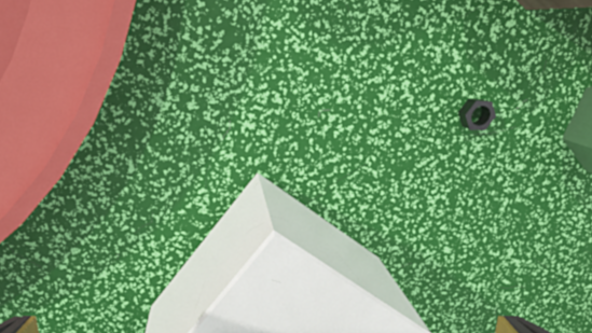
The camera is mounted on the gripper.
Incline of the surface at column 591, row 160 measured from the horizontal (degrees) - 90°
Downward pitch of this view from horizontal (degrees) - 69°
